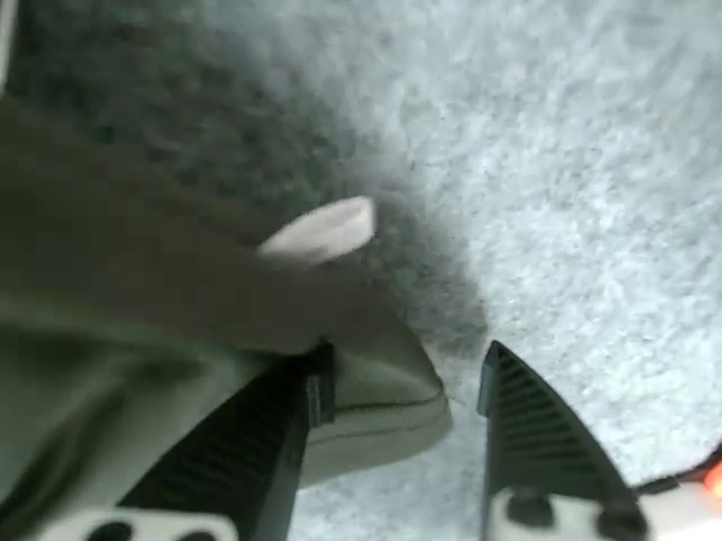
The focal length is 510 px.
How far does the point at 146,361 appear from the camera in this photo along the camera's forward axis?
0.11m

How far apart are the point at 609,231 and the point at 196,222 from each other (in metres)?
0.09

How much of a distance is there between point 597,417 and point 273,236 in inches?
4.38

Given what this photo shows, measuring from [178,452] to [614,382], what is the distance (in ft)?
0.37

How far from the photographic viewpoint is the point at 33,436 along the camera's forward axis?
0.361ft

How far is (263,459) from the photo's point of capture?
0.09m

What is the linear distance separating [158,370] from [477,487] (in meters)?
0.11

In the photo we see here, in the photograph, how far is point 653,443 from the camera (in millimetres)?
161

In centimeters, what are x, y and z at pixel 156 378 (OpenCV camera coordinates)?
(-4.3, 2.3, 11.0)

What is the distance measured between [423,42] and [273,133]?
2.9 cm

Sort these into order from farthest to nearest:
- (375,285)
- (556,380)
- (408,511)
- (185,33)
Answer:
(408,511), (556,380), (375,285), (185,33)

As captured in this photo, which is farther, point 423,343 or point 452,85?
point 423,343

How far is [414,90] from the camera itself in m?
0.09

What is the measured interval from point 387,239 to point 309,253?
0.02m

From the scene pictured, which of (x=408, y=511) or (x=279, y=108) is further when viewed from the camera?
(x=408, y=511)

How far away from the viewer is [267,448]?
9.4 centimetres

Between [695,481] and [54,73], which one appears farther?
[695,481]

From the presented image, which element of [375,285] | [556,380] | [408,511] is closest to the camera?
[375,285]

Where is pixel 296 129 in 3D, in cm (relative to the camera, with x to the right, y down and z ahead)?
(-1.1, -2.5, 8.9)

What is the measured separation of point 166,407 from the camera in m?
0.11

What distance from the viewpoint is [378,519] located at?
0.537 feet

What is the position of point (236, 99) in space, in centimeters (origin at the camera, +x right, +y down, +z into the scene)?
(-2.0, -2.9, 8.5)

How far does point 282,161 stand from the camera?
0.302 ft
